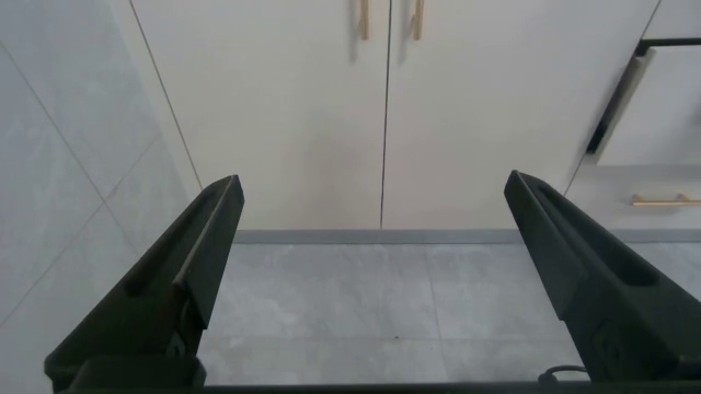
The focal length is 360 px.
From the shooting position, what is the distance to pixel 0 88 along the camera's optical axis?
390mm

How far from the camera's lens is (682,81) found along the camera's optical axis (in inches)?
24.71

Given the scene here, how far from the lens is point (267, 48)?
1.968 feet

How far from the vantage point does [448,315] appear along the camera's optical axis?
0.837m

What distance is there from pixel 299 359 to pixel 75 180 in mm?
542

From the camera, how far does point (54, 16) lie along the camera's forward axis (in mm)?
459

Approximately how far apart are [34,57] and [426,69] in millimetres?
554

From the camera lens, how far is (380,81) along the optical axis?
0.635m

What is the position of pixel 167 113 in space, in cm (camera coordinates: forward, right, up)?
(68.7, -35.4, 16.9)

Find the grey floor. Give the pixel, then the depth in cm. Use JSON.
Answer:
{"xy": [328, 317], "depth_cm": 85.0}

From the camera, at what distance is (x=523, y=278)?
0.905 m

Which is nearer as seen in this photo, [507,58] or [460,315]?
[507,58]

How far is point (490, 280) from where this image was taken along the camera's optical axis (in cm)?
90.7

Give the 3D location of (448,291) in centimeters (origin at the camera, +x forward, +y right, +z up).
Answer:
(89.1, 24.7, -22.9)

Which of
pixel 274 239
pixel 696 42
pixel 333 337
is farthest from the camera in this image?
pixel 274 239

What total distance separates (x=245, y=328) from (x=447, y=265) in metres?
0.536

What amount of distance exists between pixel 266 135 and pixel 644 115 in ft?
2.395

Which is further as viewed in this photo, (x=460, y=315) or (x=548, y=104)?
(x=460, y=315)
